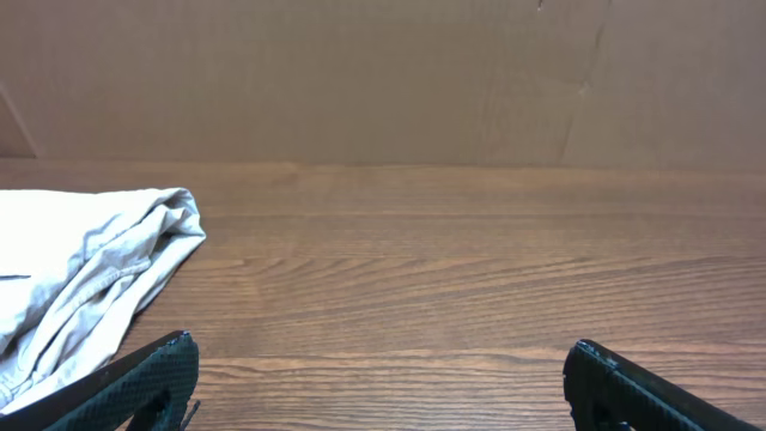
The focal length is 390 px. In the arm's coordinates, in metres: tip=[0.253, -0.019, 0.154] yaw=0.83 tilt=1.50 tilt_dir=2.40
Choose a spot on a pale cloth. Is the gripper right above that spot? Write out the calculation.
Pale cloth: pixel (93, 247)
Spot straight below the gripper: below the picture
Error right in the picture: about -0.224 m
Error up in the picture: about 0.188 m
Picture right, in the arm's axes = (cos(yaw), sin(yaw)) = (cos(0.83), sin(0.83)) = (0.675, 0.738)
Picture up, in the arm's axes = (-sin(yaw), cos(yaw)) = (-0.738, 0.675)
Move = error right * picture right + error up * picture up = -0.224 * (0.675, 0.738) + 0.188 * (-0.738, 0.675) = (-0.290, -0.038) m
Goal = tip + move = (0.253, -0.019) + (-0.290, -0.038) = (-0.037, -0.057) m
Distance to move = sqrt((-0.290)^2 + (-0.038)^2) = 0.292 m
Lined up (within 0.02 m)? 0.292 >= 0.02, so no
